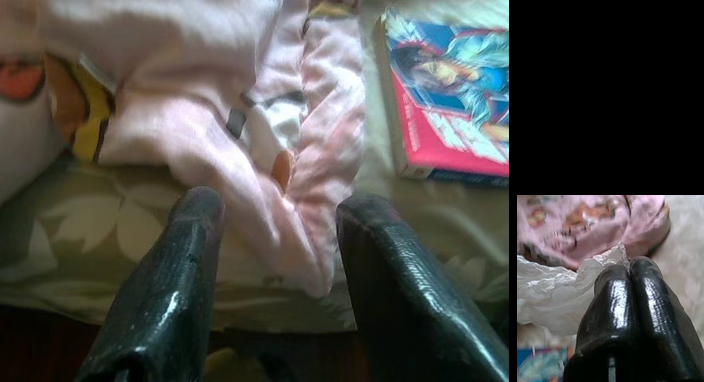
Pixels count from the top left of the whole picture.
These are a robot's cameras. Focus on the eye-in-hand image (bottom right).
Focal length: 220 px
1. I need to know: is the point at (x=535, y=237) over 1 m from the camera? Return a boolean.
false
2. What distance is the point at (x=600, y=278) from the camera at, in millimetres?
It's 81 mm away.
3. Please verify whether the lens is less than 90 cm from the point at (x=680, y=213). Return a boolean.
true
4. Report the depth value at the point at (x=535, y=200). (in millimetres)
It's 739 mm away.
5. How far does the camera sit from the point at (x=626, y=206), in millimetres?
Looks like 508 mm.
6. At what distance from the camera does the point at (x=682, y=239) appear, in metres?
The point at (x=682, y=239) sits about 0.415 m away.
